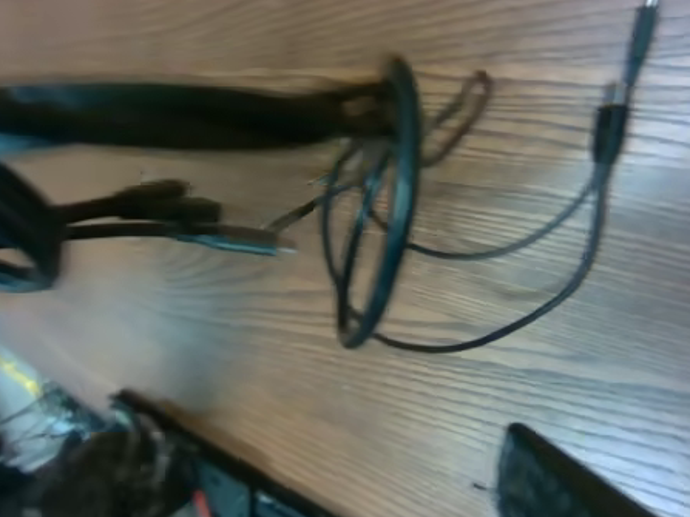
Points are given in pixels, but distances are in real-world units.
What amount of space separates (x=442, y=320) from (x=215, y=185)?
0.795ft

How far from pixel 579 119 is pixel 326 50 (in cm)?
18.4

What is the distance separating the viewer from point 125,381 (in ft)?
1.985

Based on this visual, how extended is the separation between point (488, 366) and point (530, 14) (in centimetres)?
21.4

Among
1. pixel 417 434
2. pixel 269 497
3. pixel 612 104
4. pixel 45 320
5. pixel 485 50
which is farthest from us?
pixel 45 320

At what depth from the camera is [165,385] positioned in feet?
1.825

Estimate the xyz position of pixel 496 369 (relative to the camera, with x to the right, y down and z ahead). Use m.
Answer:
(0.099, 0.073, 0.329)

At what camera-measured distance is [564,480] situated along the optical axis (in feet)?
0.234

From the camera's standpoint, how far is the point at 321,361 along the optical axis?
41.5 cm

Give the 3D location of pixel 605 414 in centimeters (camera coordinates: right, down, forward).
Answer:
(15.3, 9.1, 29.4)

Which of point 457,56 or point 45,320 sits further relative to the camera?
point 45,320

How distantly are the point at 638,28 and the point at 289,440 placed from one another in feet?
1.306

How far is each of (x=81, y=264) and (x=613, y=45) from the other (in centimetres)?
60.6

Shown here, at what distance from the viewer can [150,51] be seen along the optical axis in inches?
18.98

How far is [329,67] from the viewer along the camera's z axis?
1.202 ft

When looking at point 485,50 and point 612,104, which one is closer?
point 612,104

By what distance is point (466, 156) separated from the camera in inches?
12.51

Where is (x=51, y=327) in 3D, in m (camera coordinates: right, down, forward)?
(-0.420, 0.100, 0.703)

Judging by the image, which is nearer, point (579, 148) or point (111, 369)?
point (579, 148)

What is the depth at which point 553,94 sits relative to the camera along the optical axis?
0.284m

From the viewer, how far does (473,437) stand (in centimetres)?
34.6

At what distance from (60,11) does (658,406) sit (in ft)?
2.227

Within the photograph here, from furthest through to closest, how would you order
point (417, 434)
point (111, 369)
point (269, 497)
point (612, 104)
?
point (111, 369), point (269, 497), point (417, 434), point (612, 104)
